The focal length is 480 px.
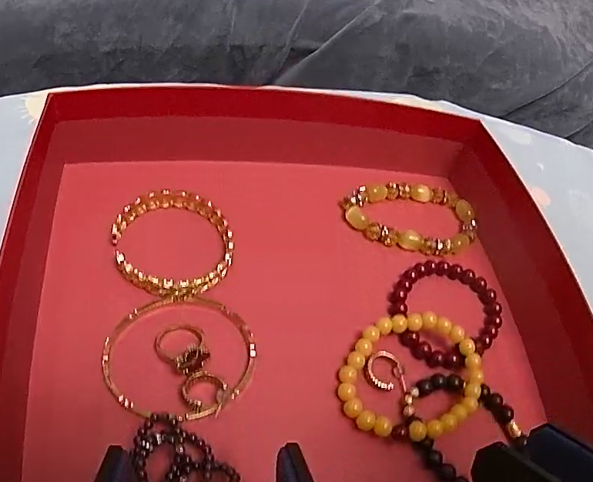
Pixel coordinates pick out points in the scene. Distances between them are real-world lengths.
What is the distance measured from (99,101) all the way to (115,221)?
0.212 feet

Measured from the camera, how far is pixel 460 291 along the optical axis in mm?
240

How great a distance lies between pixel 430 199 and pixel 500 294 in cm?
6.9

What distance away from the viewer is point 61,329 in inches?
6.89

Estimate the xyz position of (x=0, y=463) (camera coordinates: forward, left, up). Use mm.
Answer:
(115, 92, -68)

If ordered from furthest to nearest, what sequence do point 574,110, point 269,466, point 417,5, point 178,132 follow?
point 574,110 → point 417,5 → point 178,132 → point 269,466

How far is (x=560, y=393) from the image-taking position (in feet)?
0.645

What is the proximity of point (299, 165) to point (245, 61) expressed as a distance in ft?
1.633

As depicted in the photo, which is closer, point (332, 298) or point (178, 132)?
point (332, 298)

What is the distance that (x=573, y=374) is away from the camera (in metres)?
0.190

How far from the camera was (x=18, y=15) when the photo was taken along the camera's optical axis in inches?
21.72

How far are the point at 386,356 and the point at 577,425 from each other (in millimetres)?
101

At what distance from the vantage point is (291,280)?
0.719 feet

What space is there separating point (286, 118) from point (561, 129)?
93.6 centimetres

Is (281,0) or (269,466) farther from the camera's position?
(281,0)

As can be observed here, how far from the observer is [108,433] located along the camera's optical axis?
15.2 cm

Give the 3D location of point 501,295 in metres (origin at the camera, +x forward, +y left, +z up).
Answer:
(0.245, -0.115, -0.025)

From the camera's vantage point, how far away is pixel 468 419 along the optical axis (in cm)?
19.1

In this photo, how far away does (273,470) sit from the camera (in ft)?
0.521

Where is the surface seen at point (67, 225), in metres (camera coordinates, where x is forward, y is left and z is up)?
(0.211, 0.110, 0.011)

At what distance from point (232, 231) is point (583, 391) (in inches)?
7.30

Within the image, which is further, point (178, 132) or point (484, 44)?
point (484, 44)

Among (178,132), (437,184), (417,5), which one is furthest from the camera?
(417,5)
